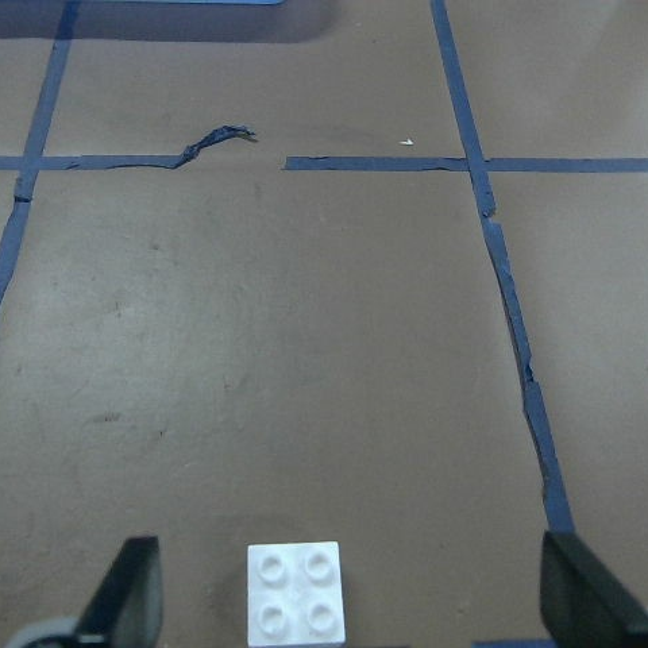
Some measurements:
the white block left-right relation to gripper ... left
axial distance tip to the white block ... 4.9 cm
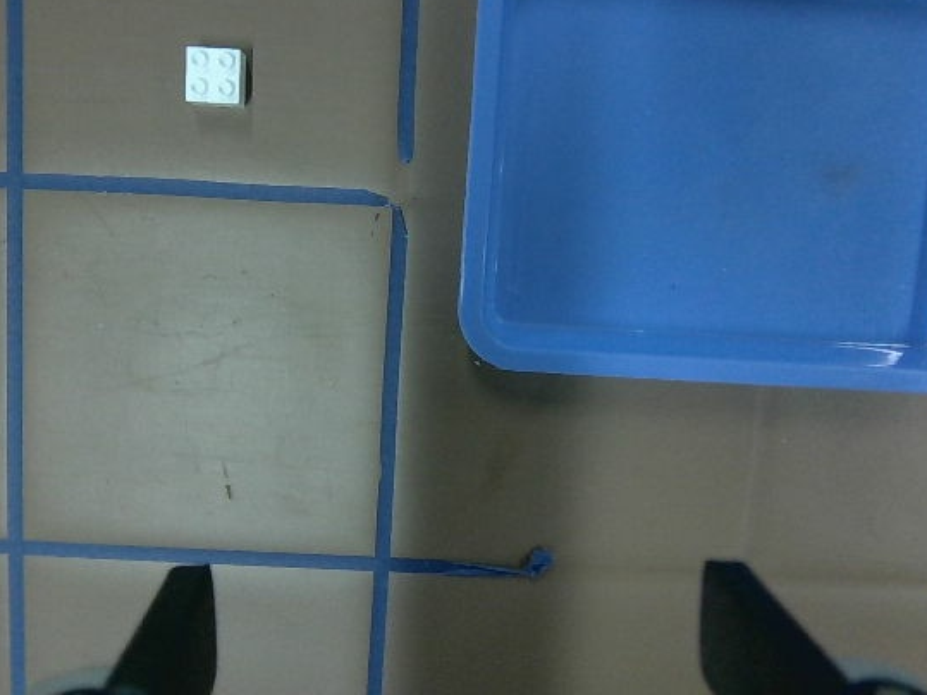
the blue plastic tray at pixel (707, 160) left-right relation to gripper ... right
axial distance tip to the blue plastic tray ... 35.3 cm
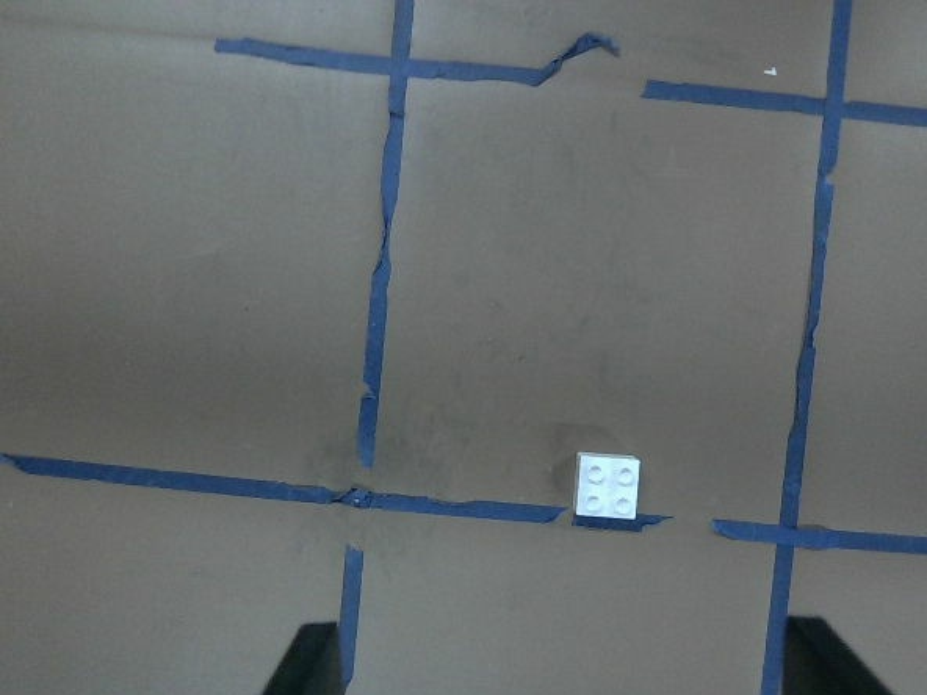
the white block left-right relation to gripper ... right
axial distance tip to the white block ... 22.5 cm
